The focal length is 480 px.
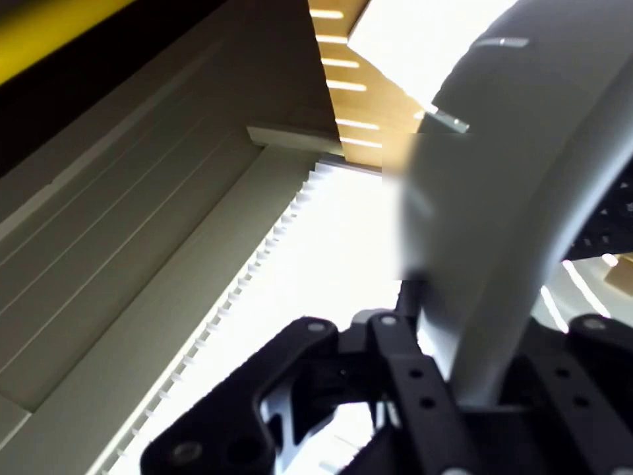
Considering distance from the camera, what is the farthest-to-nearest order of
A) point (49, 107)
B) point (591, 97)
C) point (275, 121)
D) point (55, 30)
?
point (49, 107) > point (275, 121) > point (55, 30) > point (591, 97)

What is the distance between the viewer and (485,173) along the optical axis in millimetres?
111

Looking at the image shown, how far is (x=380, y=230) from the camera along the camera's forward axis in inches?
25.13

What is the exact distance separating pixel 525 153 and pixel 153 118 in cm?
93.1

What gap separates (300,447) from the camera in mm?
111

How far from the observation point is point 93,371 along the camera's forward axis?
552 mm

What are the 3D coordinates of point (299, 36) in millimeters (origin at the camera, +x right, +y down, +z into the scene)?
(-36, -440, 1067)

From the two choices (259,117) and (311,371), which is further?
(259,117)

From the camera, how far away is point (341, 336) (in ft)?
0.408

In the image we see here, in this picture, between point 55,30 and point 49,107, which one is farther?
point 49,107

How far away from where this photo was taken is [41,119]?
0.983 meters

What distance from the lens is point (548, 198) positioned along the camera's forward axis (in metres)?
0.088

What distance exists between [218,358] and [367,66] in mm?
373

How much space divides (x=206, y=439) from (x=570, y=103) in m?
0.090

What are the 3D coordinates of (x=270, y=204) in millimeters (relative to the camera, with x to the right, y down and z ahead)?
(-65, -46, 687)

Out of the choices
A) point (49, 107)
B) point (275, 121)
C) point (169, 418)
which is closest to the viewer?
point (169, 418)

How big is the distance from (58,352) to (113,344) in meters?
0.074

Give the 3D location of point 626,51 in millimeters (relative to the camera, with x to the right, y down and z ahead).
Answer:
(53, -32, 80)

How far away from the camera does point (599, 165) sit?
8.2 cm

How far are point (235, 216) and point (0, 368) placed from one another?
1.082 feet

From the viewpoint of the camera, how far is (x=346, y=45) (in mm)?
534

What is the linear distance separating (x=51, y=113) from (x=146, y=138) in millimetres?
254

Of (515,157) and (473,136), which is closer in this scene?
(515,157)
